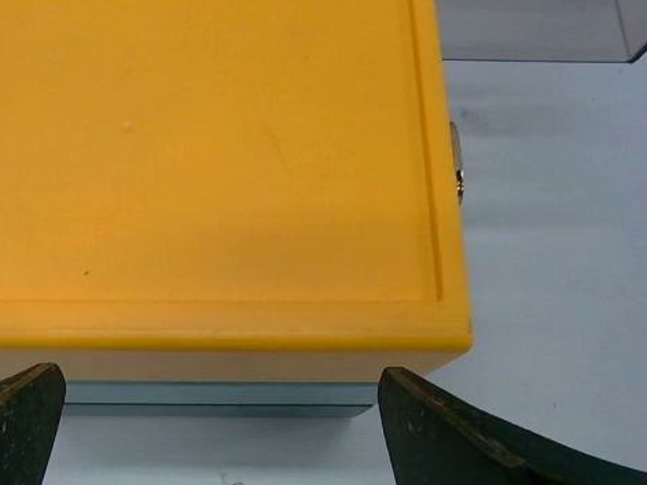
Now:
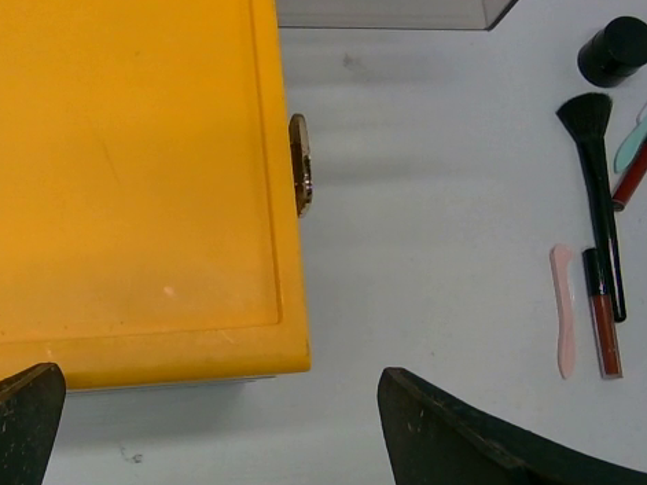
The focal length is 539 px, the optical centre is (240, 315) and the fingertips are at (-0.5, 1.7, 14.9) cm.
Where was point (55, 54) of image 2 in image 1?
[233, 58]
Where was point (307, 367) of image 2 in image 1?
[467, 347]
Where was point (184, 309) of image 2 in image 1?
[344, 282]
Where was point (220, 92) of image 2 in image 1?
[382, 90]
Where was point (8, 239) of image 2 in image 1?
[182, 211]
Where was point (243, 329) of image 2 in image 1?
[403, 303]
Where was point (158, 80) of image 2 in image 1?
[324, 80]
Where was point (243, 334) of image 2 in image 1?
[403, 308]
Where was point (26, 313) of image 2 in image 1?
[195, 276]
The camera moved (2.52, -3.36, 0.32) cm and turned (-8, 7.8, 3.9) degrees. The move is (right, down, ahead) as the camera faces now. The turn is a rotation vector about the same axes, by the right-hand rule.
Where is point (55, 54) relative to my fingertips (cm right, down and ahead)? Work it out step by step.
Same point in image 1: (233, 58)
Lens distortion: small
Without the rotation = (233, 58) rotated by (8, -7.8, -3.9) degrees = (133, -42)
Disparity in y = -42 − 54 = -96 px
Pixels from centre = -42 − 315 = -357 px
Depth = (focal length × move down − pixels from centre × move ahead) ÷ disparity = (539 × (-3.36) − (-357) × 0.32) ÷ (-96) = (-1811.04 − (-114.24)) ÷ (-96) = -1696.8 ÷ (-96) = 17.7 cm
Right of the camera = (x − centre x) × depth ÷ focal length = (55 − 240) × 17.7 ÷ 539 = -6.1 cm
Down from the camera = (y − centre y) × depth ÷ focal length = (54 − 315) × 17.7 ÷ 539 = -8.6 cm
From the fingertips = (right, down, depth) − fingertips = (-6.1, -8.6, 17.7) − (-0.5, 1.7, 14.9) = (-5.6, -10.3, 2.8) cm
If I closed now, would that point be between the fingertips? no
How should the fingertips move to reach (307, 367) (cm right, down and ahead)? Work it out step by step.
Same point in image 1: (467, 347)
Lens distortion: small
Without the rotation = (467, 347) rotated by (8, -7.8, -3.9) degrees = (384, 259)
Disparity in y = 259 − 367 = -108 px
Pixels from centre = 259 − 315 = -56 px
Depth = (focal length × move down − pixels from centre × move ahead) ÷ disparity = (539 × (-3.36) − (-56) × 0.32) ÷ (-108) = (-1811.04 − (-17.92)) ÷ (-108) = -1793.12 ÷ (-108) = 16.6 cm
Right of the camera = (x − centre x) × depth ÷ focal length = (307 − 240) × 16.6 ÷ 539 = 2.1 cm
Down from the camera = (y − centre y) × depth ÷ focal length = (367 − 315) × 16.6 ÷ 539 = 1.6 cm
From the fingertips = (right, down, depth) − fingertips = (2.1, 1.6, 16.6) − (-0.5, 1.7, 14.9) = (2.6, -0.1, 1.7) cm
If I closed now, would that point be between the fingertips? maybe
